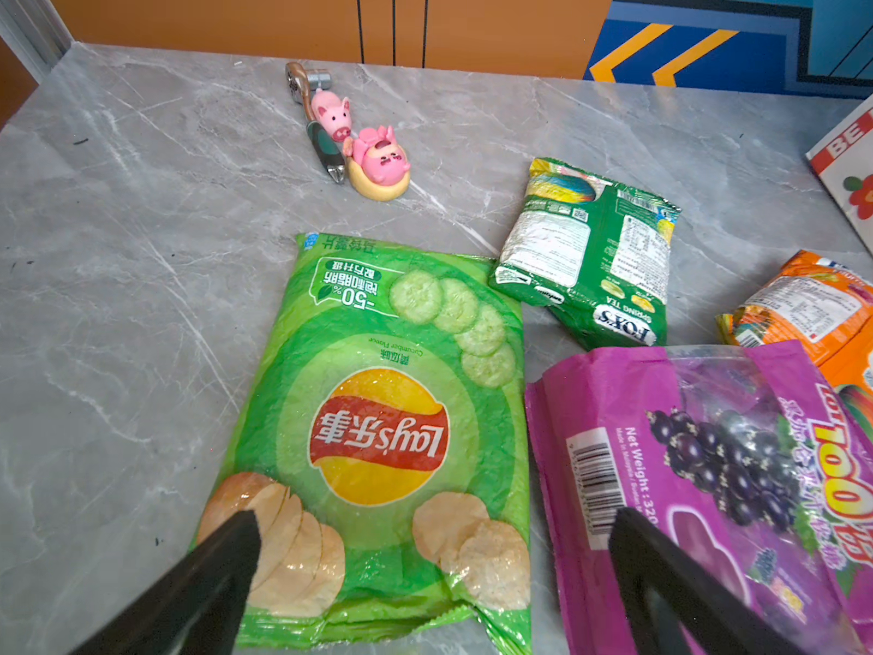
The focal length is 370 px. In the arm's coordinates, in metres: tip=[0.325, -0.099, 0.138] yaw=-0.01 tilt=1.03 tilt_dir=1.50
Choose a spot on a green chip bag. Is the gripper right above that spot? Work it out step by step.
Green chip bag: pixel (378, 339)
Spot straight below the gripper: (411, 550)
Offset right in the picture ≈ -0.024 m
Offset up in the picture ≈ 0.111 m
Picture right, in the arm's axes = (cos(yaw), sin(yaw)) = (cos(-0.01), sin(-0.01)) = (1.000, -0.010)
Picture up, in the arm's axes = (-sin(yaw), cos(yaw)) = (0.010, 1.000)
Move = offset right * picture right + offset up * picture up = -0.024 * (1.000, -0.010) + 0.111 * (0.010, 1.000) = (-0.023, 0.111) m
New position = tip + move = (0.325, -0.099) + (-0.023, 0.111) = (0.302, 0.012) m
Length of the move = sqrt((-0.023)^2 + 0.111^2) = 0.113 m
Lined up (within 0.02 m)? 0.113 >= 0.02, so no
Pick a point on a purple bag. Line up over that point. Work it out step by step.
Purple bag: pixel (748, 453)
Spot straight below the gripper: (411, 550)
Offset right in the picture ≈ 0.163 m
Offset up in the picture ≈ 0.035 m
Picture right, in the arm's axes = (cos(yaw), sin(yaw)) = (cos(-0.01), sin(-0.01)) = (1.000, -0.010)
Picture up, in the arm's axes = (-sin(yaw), cos(yaw)) = (0.010, 1.000)
Move = offset right * picture right + offset up * picture up = 0.163 * (1.000, -0.010) + 0.035 * (0.010, 1.000) = (0.163, 0.033) m
New position = tip + move = (0.325, -0.099) + (0.163, 0.033) = (0.488, -0.066) m
Length of the move = sqrt(0.163^2 + 0.033^2) = 0.166 m
Lined up before the move (within 0.02 m)? 0.166 >= 0.02, so no
